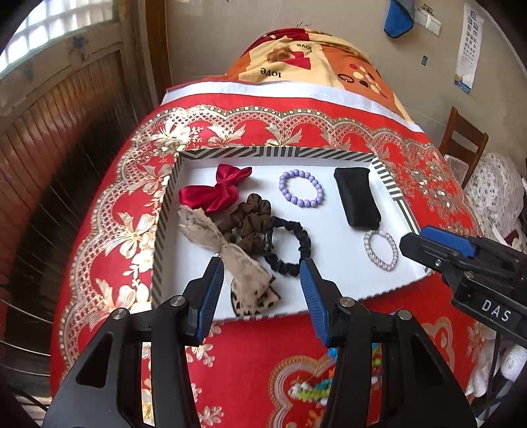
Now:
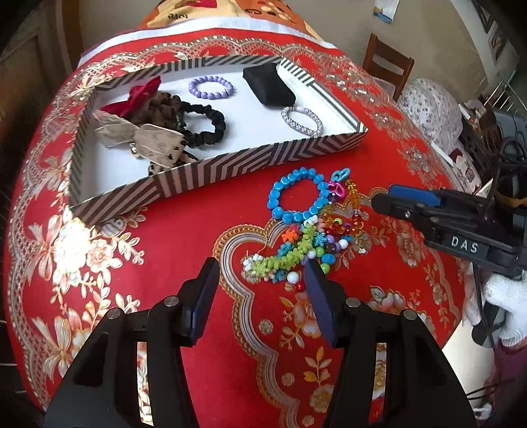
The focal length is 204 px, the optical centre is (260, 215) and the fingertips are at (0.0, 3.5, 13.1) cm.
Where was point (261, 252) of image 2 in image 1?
[308, 380]
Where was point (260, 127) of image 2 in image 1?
[342, 254]
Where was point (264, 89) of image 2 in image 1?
[353, 205]
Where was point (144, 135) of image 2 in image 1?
[232, 257]
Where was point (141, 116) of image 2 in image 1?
[228, 217]
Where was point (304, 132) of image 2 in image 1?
[380, 266]
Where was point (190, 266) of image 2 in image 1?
[251, 379]
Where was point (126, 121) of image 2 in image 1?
[213, 226]
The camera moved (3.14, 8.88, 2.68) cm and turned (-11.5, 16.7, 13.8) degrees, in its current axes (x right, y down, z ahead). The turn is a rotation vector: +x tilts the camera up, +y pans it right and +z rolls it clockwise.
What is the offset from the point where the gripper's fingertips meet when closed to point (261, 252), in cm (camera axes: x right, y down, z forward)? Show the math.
Same point in image 1: (308, 380)
Lens distortion: too large to triangulate
Estimated depth ≈ 16.3 cm
Right of the camera = (x - centre x) * depth / focal length = (261 - 260) * 16.3 / 204 = 0.1 cm
Down from the camera = (y - centre y) * depth / focal length = (252 - 215) * 16.3 / 204 = 3.0 cm
Offset = (right, down, depth) - fingertips = (0.1, 3.0, 16.3) - (0.0, 3.5, 13.1) = (0.1, -0.5, 3.2) cm
Between the fingers? no
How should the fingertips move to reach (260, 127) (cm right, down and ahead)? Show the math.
Same point in image 1: (342, 254)
Lens distortion: too large to triangulate
Estimated depth ≈ 22.7 cm
Right of the camera ≈ -0.1 cm
Down from the camera ≈ -10.6 cm
Offset = (right, down, depth) - fingertips = (-0.1, -10.6, 22.7) - (0.0, 3.5, 13.1) = (-0.1, -14.1, 9.6) cm
Between the fingers? no
